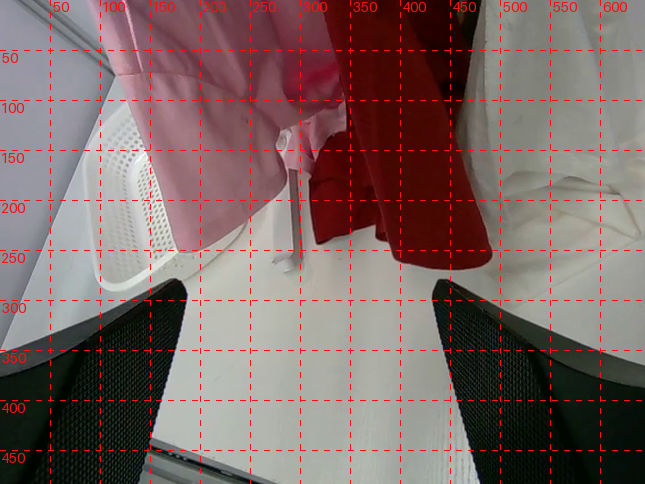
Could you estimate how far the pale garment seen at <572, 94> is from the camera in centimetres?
22.3 cm

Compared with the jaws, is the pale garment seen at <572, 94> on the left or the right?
Right

